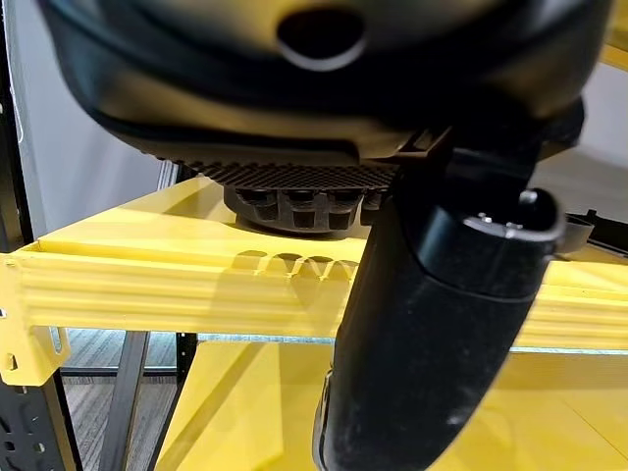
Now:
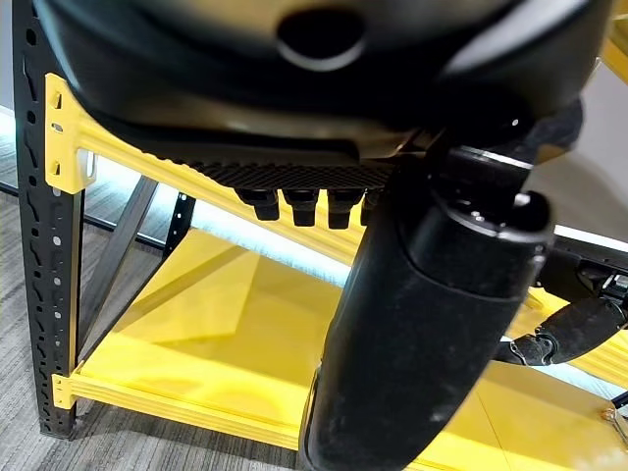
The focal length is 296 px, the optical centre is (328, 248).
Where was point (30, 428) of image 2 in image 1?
out of view
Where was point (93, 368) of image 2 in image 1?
out of view
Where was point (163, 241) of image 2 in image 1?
[173, 366]
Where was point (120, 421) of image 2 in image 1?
out of view
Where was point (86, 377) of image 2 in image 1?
out of view
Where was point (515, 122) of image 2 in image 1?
on the gripper
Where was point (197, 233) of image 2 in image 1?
[207, 344]
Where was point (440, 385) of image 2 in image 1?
on the gripper
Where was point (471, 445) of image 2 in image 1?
out of view
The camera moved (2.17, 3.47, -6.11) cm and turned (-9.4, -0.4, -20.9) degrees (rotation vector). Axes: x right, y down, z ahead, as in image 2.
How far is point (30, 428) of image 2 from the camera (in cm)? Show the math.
In image 1: out of view, so can't triangulate
Depth by eye ≈ 46.1 cm
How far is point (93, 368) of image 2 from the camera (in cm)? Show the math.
In image 1: out of view, so can't triangulate
Depth by eye ≈ 43.7 cm
